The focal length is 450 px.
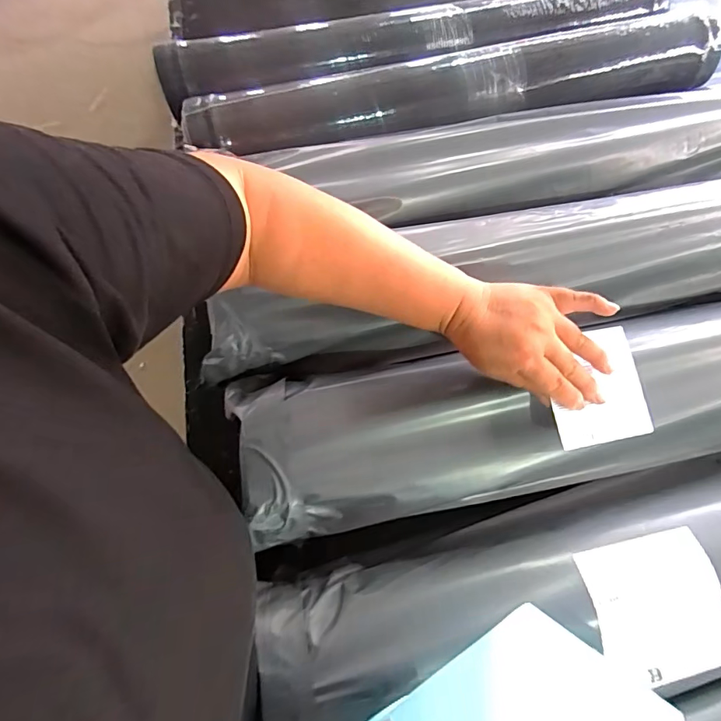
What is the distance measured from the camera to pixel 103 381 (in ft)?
0.700

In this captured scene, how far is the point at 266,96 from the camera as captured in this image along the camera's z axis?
0.582m

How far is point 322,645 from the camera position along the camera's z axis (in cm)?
35.3

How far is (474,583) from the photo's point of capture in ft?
1.211

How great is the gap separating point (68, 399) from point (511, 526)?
36.1 cm

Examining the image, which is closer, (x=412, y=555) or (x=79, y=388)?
(x=79, y=388)

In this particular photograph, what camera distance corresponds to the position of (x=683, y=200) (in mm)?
456

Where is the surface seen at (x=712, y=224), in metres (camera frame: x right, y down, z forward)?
(0.394, -0.151, 0.442)

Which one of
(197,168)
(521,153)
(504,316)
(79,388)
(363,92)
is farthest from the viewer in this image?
(363,92)

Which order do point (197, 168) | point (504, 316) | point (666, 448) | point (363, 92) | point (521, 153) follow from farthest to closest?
point (363, 92), point (521, 153), point (666, 448), point (504, 316), point (197, 168)

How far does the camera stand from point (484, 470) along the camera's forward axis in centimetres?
39.8

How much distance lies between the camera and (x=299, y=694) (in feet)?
1.123

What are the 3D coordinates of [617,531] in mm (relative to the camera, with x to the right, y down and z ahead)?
(218, 142, 369)

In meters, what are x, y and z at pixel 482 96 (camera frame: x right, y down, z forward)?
(0.172, -0.370, 0.578)

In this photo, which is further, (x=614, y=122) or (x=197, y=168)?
(x=614, y=122)

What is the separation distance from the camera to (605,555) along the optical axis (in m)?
0.355

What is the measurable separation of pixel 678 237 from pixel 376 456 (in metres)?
0.398

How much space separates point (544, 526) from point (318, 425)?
0.218 meters

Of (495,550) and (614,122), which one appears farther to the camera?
(614,122)

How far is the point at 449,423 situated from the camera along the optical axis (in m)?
0.392

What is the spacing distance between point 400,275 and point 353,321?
11.2cm

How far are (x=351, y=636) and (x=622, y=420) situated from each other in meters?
0.279

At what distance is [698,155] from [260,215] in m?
0.566
